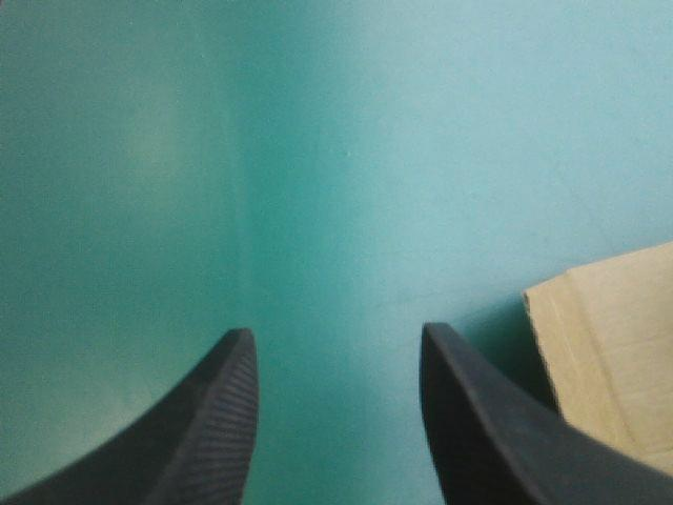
Operator: What is the true 3D distance from point column 445, row 456 to point column 436, row 397? Report lengths in cm. Number only.
Robot: 1
Operator: how far between point column 465, row 412 and point column 557, row 462
Report lengths in cm. Number only.
Robot: 2
Operator: Q: distance between point column 146, row 449 and point column 437, row 426? Report lengths in cm. Number only.
Robot: 6
